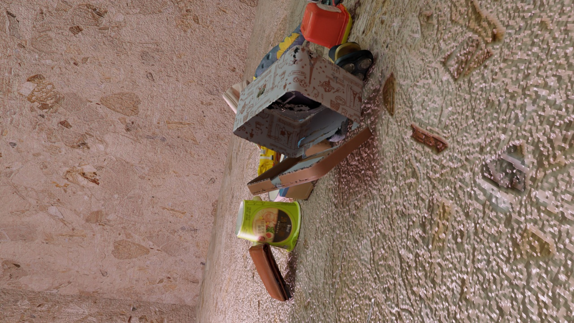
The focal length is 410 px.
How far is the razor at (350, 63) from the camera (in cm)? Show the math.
Opposite edges: (331, 48), (368, 71)
True span across the view ≈ 7.4 cm
Apparent span = √((368 − 331)² + (71 − 48)²) = 44 px
Distance = focal length × true span ÷ apparent span = 410 × 7.4 ÷ 44 = 69.0 cm
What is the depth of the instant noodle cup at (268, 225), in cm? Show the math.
Opposite edges: (236, 225), (300, 225)
True span across the view ≈ 14.0 cm
Apparent span = 300 − 236 = 64 px
Distance = focal length × true span ÷ apparent span = 410 × 14.0 ÷ 64 = 89.7 cm
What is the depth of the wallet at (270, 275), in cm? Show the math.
Opposite edges: (258, 244), (283, 301)
True span across the view ≈ 13.0 cm
Apparent span = √((283 − 258)² + (301 − 244)²) = 62 px
Distance = focal length × true span ÷ apparent span = 410 × 13.0 ÷ 62 = 86.0 cm
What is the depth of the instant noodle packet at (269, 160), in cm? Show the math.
Opposite edges: (260, 146), (260, 174)
True span across the view ≈ 6.3 cm
Apparent span = 174 − 146 = 28 px
Distance = focal length × true span ÷ apparent span = 410 × 6.3 ÷ 28 = 92.2 cm
